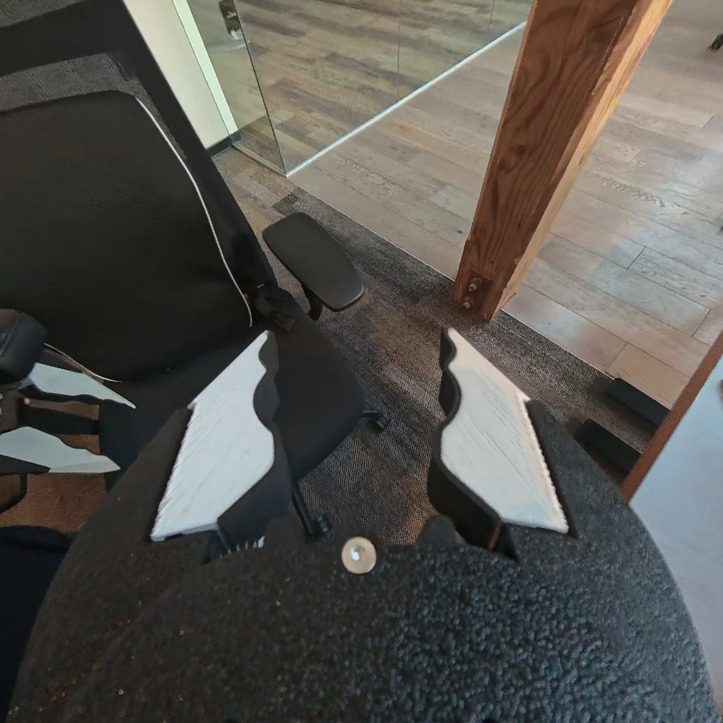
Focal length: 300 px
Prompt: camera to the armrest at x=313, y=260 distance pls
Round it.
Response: 51 cm

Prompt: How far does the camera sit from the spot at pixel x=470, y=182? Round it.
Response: 157 cm

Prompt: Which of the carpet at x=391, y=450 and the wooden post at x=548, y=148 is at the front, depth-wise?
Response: the wooden post

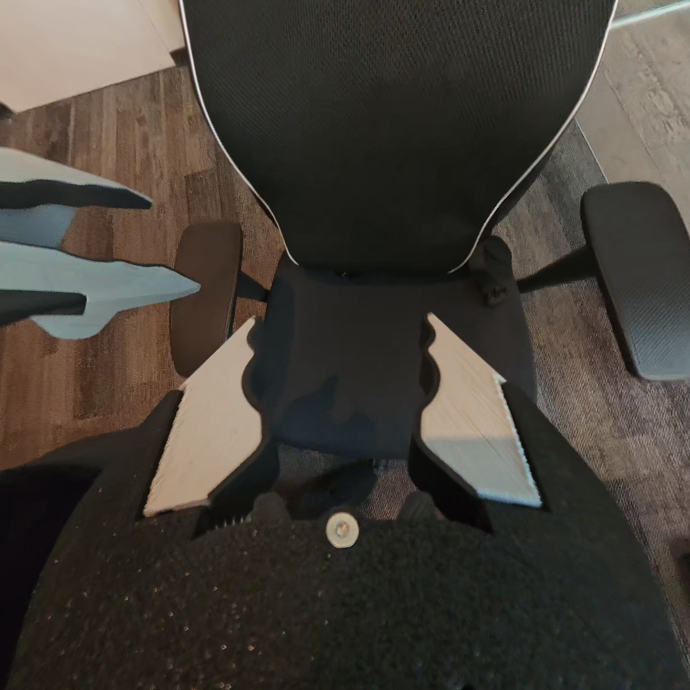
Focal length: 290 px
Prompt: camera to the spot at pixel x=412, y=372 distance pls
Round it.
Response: 54 cm

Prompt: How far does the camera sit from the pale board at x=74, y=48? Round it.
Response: 137 cm

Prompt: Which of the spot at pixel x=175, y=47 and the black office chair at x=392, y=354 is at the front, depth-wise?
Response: the black office chair at x=392, y=354

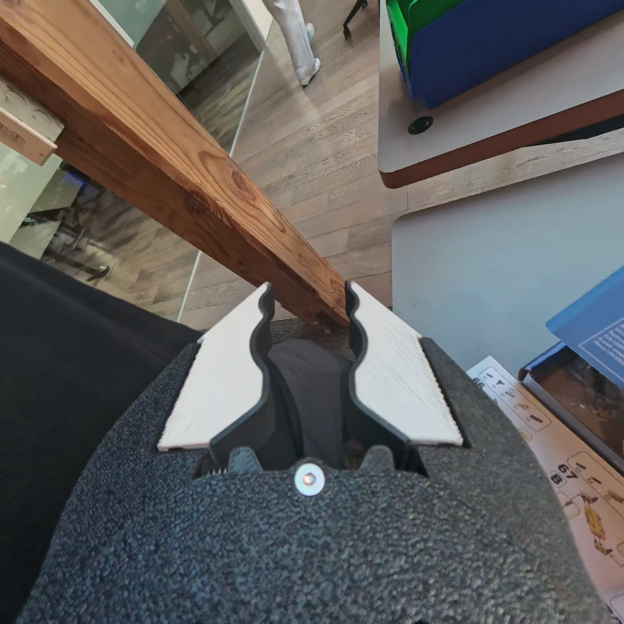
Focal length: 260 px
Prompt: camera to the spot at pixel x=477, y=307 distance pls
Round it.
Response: 33 cm

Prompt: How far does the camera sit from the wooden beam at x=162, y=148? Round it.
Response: 49 cm

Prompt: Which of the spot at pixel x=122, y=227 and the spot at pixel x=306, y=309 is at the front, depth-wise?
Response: the spot at pixel x=306, y=309

